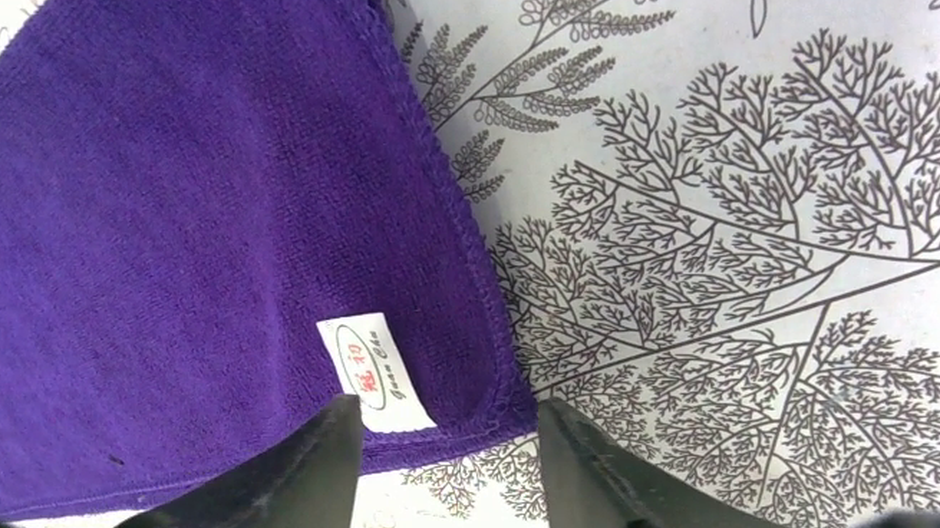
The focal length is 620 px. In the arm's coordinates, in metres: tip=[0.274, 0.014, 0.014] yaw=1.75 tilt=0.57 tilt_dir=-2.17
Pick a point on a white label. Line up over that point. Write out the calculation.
White label: pixel (359, 343)
Spot straight below the gripper: (455, 395)
Gap right in the image ≈ -0.025 m
Gap up in the image ≈ 0.010 m
Image right, in the arm's axes = (cos(yaw), sin(yaw)) = (cos(1.75), sin(1.75)) = (-0.178, 0.984)
Image up, in the arm's axes = (-sin(yaw), cos(yaw)) = (-0.984, -0.178)
Move = gap right × image right + gap up × image up = -0.025 × (-0.178, 0.984) + 0.010 × (-0.984, -0.178) = (-0.005, -0.026) m
Goal = tip + move = (0.274, 0.014) + (-0.005, -0.026) = (0.269, -0.012) m
Distance to move = √((-0.005)² + (-0.026)²) = 0.026 m
Lined up to begin with (within 0.02 m)? 0.026 ≥ 0.02, so no
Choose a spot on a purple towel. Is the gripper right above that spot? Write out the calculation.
Purple towel: pixel (178, 195)
Spot straight below the gripper: (455, 395)
Gap right in the image ≈ -0.081 m
Gap up in the image ≈ 0.040 m
Image right, in the arm's axes = (cos(yaw), sin(yaw)) = (cos(1.75), sin(1.75)) = (-0.178, 0.984)
Image up, in the arm's axes = (-sin(yaw), cos(yaw)) = (-0.984, -0.178)
Move = gap right × image right + gap up × image up = -0.081 × (-0.178, 0.984) + 0.040 × (-0.984, -0.178) = (-0.025, -0.087) m
Goal = tip + move = (0.274, 0.014) + (-0.025, -0.087) = (0.249, -0.073) m
Distance to move = √((-0.025)² + (-0.087)²) = 0.091 m
Lined up (within 0.02 m)? 0.091 ≥ 0.02, so no
